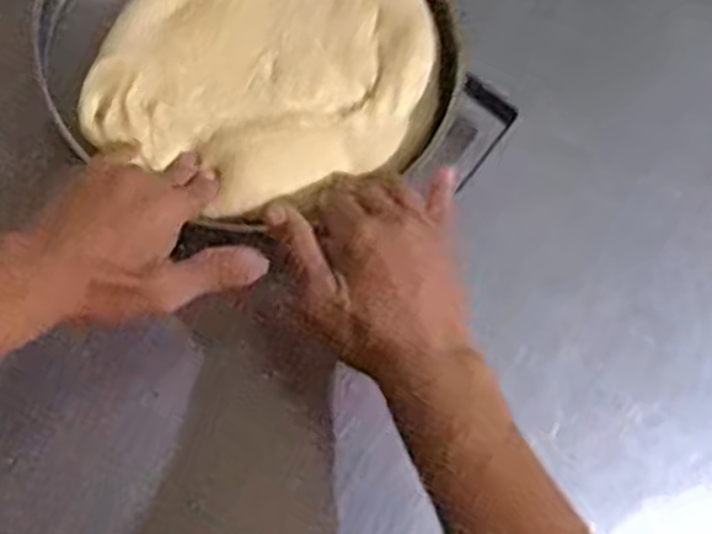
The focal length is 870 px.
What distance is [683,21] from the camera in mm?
787

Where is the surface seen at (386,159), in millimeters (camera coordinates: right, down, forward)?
(18, -78, 641)

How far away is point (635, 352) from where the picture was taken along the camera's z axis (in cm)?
67.5

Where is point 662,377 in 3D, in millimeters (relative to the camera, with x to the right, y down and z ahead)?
(199, 72, 665)

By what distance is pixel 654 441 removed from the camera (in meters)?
0.64

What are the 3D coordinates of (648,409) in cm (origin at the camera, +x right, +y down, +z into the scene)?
(18.7, 9.2, 65.5)

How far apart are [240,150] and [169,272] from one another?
0.15m

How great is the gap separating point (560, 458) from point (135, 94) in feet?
1.26

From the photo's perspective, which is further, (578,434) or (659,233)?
(659,233)

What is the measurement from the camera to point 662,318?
2.253 ft

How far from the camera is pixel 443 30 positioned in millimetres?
688

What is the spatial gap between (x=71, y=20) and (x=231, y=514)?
41.4 centimetres

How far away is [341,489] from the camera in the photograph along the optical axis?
1.932ft

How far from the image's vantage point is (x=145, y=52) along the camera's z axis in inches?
25.27

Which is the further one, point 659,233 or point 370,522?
point 659,233

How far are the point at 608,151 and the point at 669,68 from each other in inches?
3.72

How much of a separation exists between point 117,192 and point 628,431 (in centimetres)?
37.3

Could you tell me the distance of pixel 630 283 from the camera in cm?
69.9

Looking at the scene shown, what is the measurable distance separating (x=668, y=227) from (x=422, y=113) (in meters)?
0.20

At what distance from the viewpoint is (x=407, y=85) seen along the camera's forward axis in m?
0.67
